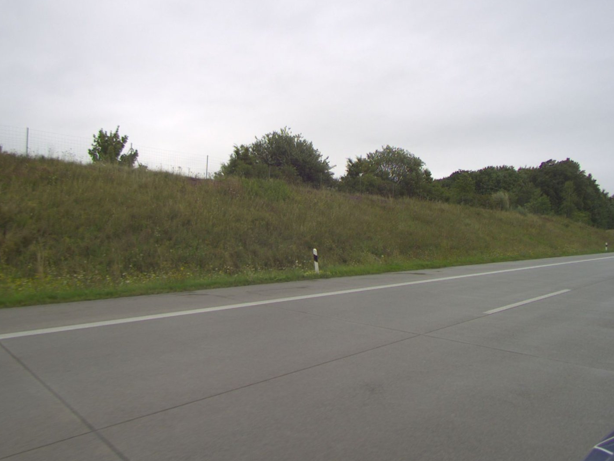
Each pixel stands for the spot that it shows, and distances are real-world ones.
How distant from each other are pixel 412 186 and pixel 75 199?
41.6 meters

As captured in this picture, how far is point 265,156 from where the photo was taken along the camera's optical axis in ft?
124

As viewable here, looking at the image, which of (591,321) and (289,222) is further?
(289,222)

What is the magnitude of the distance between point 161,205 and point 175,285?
9.03 meters

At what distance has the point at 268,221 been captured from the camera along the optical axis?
75.7 ft

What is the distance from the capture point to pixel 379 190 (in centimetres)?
4367

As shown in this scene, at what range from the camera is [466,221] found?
147 feet

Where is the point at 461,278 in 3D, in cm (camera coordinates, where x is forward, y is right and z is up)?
(1581, 536, -163)

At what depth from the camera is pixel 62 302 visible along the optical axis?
8861mm

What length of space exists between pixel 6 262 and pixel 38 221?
108 inches

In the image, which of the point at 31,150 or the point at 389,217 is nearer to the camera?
the point at 31,150

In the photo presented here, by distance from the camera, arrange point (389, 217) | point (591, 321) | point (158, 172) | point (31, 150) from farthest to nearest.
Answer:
point (389, 217) > point (158, 172) > point (31, 150) > point (591, 321)

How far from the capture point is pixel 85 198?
56.3 feet

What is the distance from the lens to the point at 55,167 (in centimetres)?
1894

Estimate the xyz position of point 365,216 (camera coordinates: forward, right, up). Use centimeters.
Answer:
(3157, 417, 98)

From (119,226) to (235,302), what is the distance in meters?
9.27

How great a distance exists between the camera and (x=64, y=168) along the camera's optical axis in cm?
1937

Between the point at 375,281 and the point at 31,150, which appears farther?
the point at 31,150

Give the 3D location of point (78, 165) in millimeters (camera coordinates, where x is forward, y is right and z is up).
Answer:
(20567, -11437, 3140)

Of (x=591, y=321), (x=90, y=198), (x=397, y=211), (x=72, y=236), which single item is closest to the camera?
(x=591, y=321)

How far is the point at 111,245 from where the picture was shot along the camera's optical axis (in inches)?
595

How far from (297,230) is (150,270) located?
10.4m

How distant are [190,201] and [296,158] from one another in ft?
55.7
